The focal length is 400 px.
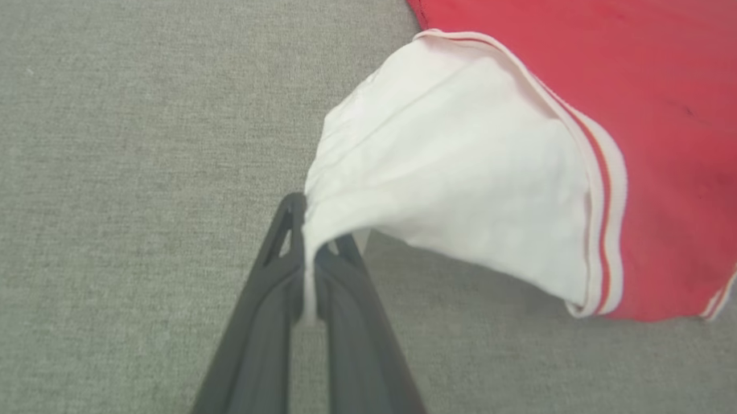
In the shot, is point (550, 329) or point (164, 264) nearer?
point (164, 264)

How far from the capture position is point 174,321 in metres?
0.148

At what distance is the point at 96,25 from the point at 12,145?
94mm

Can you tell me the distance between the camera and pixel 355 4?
257 mm

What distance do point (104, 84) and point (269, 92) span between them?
8.8 centimetres

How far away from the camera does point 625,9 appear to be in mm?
296

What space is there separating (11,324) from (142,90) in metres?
0.122

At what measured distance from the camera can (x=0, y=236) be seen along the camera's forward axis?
0.479 ft

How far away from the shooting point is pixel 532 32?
0.851ft

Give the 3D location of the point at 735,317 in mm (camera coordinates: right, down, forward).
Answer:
(173, 52, 200)

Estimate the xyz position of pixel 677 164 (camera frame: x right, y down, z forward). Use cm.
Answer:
(16.3, -2.3, 22.0)

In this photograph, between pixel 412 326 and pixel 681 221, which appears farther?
pixel 681 221

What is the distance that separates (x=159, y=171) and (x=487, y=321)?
0.159m

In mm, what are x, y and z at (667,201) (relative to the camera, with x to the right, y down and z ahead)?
(147, -3, 207)

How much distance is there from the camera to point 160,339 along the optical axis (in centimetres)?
14.4

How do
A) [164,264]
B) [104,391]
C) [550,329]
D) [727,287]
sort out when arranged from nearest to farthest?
[104,391] < [164,264] < [550,329] < [727,287]

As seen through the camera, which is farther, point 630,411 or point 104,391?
point 630,411

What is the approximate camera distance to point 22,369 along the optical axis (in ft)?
0.428

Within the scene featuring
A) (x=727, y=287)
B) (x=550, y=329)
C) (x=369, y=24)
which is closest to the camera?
(x=550, y=329)

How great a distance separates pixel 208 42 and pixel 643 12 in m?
0.316

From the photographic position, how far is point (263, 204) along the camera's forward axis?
17.4cm

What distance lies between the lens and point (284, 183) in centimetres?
18.1

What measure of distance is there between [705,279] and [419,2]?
0.732 ft
